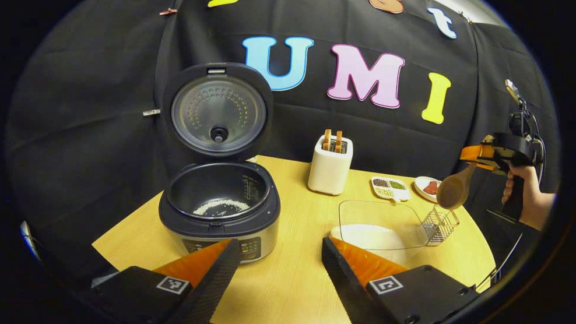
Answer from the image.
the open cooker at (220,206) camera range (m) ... 0.428
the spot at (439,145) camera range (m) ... 0.732
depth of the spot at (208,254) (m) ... 0.109
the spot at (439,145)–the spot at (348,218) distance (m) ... 0.712
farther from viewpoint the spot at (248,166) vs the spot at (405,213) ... spot at (405,213)
